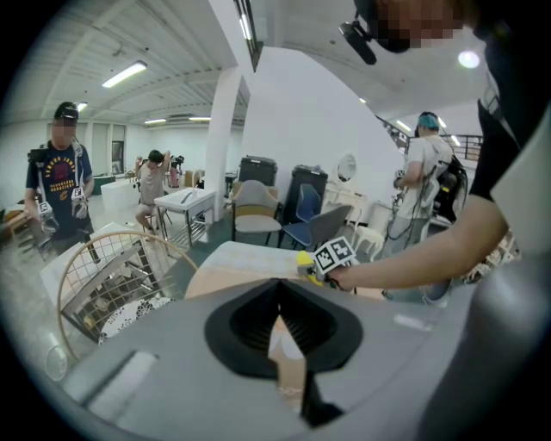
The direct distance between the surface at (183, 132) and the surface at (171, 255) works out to 5.02 metres.
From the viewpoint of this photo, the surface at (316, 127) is 2.23 metres away.
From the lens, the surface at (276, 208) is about 1.33 metres away.
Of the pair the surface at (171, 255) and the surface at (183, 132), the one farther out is the surface at (183, 132).
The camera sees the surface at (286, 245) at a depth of 1.67 metres.
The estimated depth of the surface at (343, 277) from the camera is 0.28 metres.
